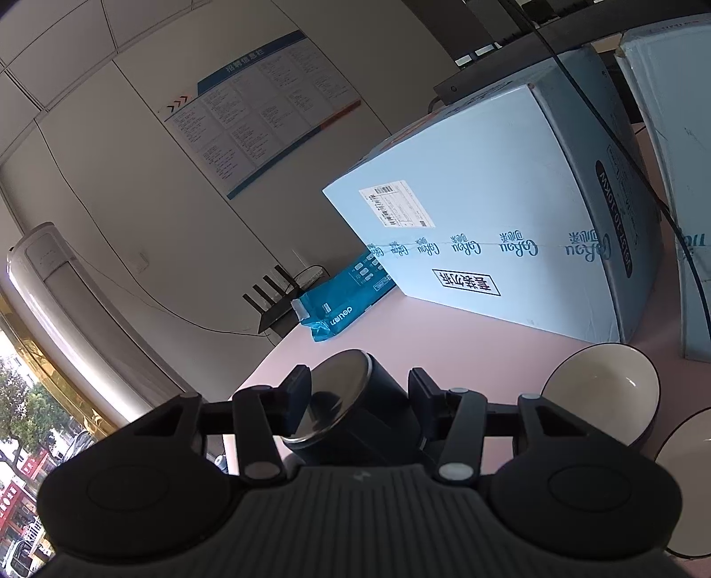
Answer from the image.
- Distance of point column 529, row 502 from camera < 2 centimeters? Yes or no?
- No
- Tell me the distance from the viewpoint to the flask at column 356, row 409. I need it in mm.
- 115 millimeters
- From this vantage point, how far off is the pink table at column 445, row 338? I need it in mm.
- 496 millimeters
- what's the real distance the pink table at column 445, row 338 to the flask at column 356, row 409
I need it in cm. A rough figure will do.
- 40 centimeters
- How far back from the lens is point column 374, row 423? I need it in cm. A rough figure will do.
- 12 centimeters
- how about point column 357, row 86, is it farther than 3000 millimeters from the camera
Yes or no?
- No
